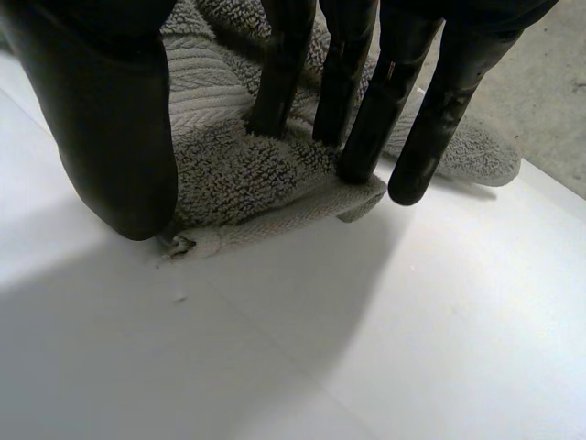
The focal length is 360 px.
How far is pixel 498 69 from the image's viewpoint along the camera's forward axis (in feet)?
1.628

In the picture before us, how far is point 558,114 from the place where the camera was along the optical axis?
481 mm

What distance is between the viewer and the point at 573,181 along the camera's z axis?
498 mm

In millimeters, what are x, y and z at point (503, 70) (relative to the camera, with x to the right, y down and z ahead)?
(295, -203, 494)

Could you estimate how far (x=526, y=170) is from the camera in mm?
471

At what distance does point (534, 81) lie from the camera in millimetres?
481

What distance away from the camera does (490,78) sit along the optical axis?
504 mm

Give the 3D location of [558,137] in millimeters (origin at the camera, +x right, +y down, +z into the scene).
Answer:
(368, -108, 490)

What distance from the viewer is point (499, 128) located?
52.0 cm

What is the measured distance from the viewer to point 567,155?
49.2 cm

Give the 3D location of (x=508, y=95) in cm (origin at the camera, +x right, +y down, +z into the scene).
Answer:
(30.7, -17.0, 50.1)

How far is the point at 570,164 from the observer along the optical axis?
0.493 metres
